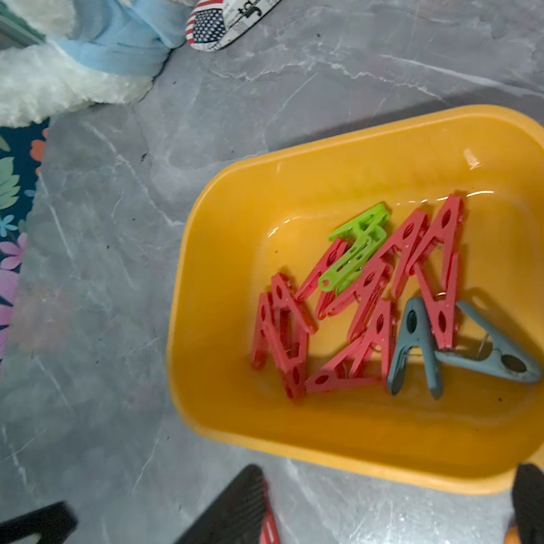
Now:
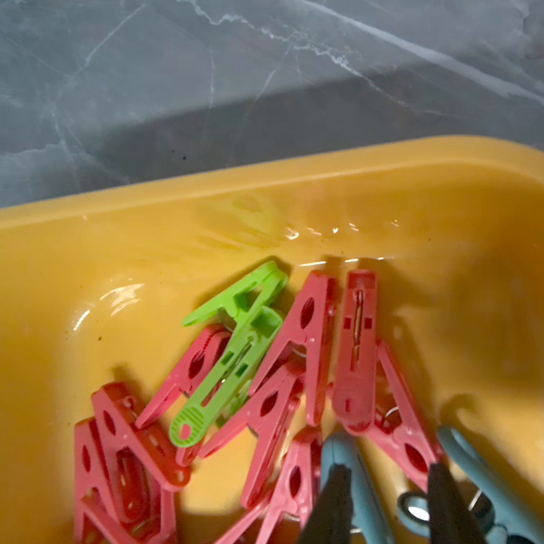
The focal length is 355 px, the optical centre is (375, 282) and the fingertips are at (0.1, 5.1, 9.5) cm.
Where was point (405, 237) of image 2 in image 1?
[457, 184]
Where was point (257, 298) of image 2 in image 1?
[372, 222]
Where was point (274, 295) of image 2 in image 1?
[382, 221]
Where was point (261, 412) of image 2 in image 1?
[364, 284]
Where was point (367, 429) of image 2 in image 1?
[426, 298]
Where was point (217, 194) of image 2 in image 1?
[349, 143]
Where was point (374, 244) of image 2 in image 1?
[440, 189]
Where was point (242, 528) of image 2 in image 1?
[346, 353]
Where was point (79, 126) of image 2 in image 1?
[276, 139]
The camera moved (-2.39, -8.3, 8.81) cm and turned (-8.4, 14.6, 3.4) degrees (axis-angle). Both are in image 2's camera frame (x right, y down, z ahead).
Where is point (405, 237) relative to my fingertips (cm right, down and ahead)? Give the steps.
Same point in image 1: (457, 184)
Lens distortion: small
Corrected for the turn = (457, 184) rotated by (8.4, -14.6, -3.4) degrees = (359, 126)
Shift in y = 126 - 237 = -111 px
Pixels from centre = 126 - 282 = -156 px
Depth = (focal length × move down - pixels from centre × move ahead) / shift = (355 × (-8.3) - (-156) × 8.81) / (-111) = (-2946.5 - (-1374.36)) / (-111) = -1572.14 / (-111) = 14.2 cm
Right of the camera = (x - centre x) × depth / focal length = (405 - 375) × 14.2 / 355 = 1.2 cm
Down from the camera = (y - centre y) × depth / focal length = (237 - 282) × 14.2 / 355 = -1.8 cm
Offset = (right, down, depth) - fingertips = (1.2, -1.8, 14.2) - (0.1, 5.1, 9.5) = (1.1, -6.9, 4.7) cm
Would the fingertips close on that exact spot? no
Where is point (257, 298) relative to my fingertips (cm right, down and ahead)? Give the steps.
Same point in image 1: (372, 222)
Lens distortion: small
Corrected for the turn = (372, 222) rotated by (8.4, -14.6, -3.4) degrees = (272, 166)
Shift in y = 166 - 298 = -132 px
Pixels from centre = 166 - 282 = -116 px
Depth = (focal length × move down - pixels from centre × move ahead) / shift = (355 × (-8.3) - (-116) × 8.81) / (-132) = (-2946.5 - (-1021.96)) / (-132) = -1924.54 / (-132) = 14.6 cm
Right of the camera = (x - centre x) × depth / focal length = (257 - 375) × 14.6 / 355 = -4.9 cm
Down from the camera = (y - centre y) × depth / focal length = (298 - 282) × 14.6 / 355 = 0.7 cm
Offset = (right, down, depth) - fingertips = (-4.9, 0.7, 14.6) - (0.1, 5.1, 9.5) = (-5.0, -4.4, 5.1) cm
Would the fingertips close on that exact spot? no
